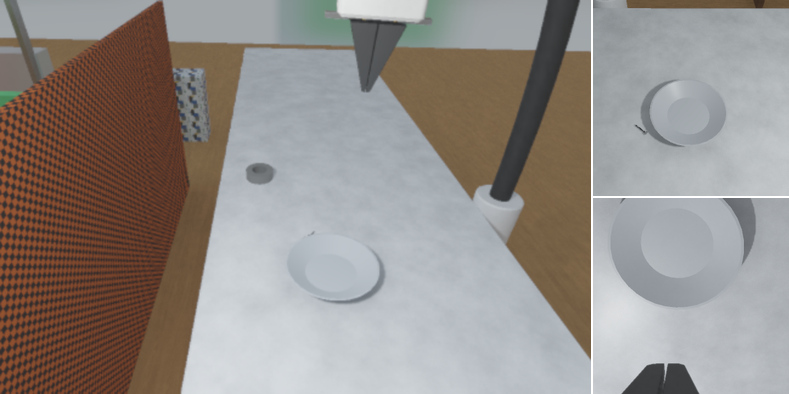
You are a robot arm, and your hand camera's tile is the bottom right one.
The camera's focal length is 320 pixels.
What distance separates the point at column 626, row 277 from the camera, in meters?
Approximately 0.370 meters.
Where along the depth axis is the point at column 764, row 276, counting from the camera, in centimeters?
Approximately 38.4 centimeters.
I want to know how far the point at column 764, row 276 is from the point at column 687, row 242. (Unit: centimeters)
Approximately 10.0 centimeters.
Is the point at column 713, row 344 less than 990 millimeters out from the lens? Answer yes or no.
Yes.
